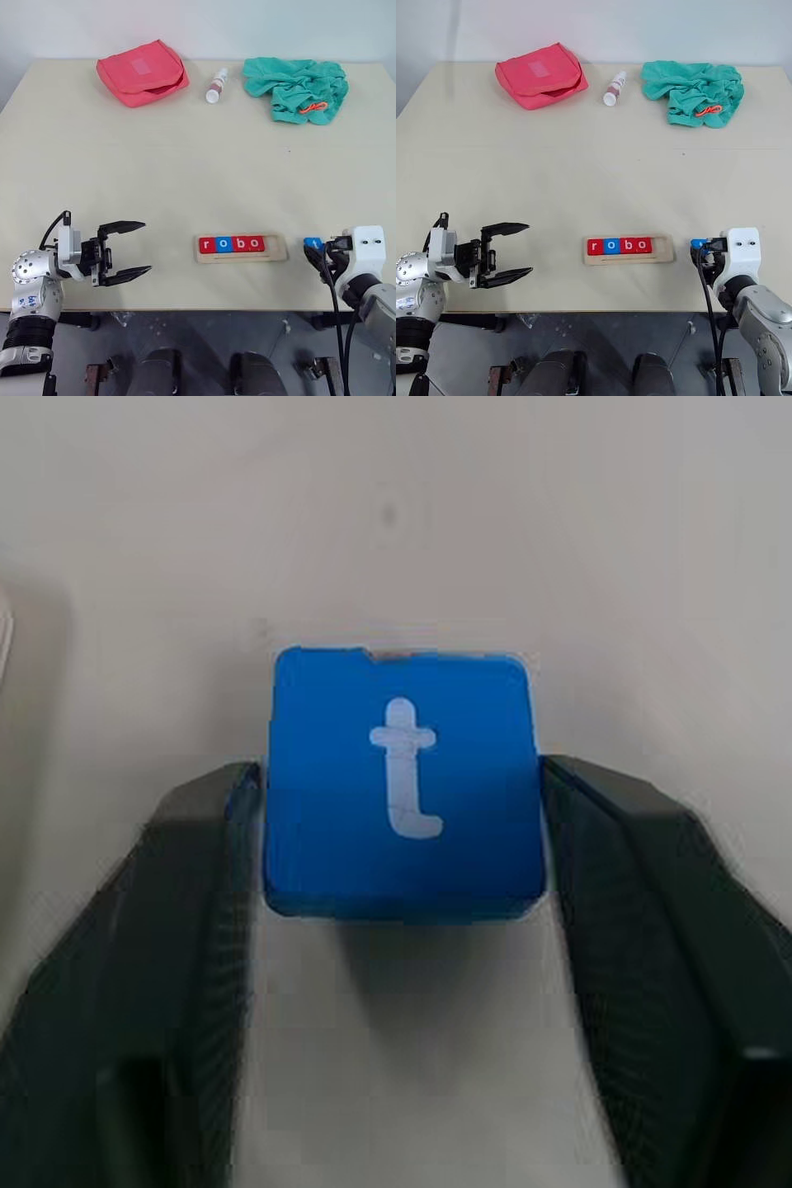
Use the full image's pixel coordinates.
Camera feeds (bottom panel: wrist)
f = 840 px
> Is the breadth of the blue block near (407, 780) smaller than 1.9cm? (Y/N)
N
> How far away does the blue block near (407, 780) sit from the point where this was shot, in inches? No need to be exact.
4
